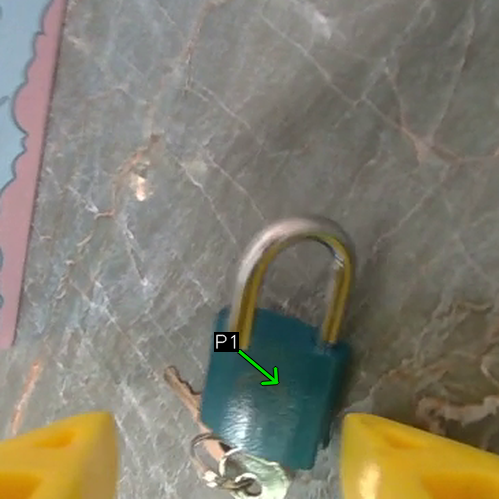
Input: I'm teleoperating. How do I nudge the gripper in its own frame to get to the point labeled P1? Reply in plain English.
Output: It's 0.3 inches to the right, 0.3 inches up and 0.2 inches forward.
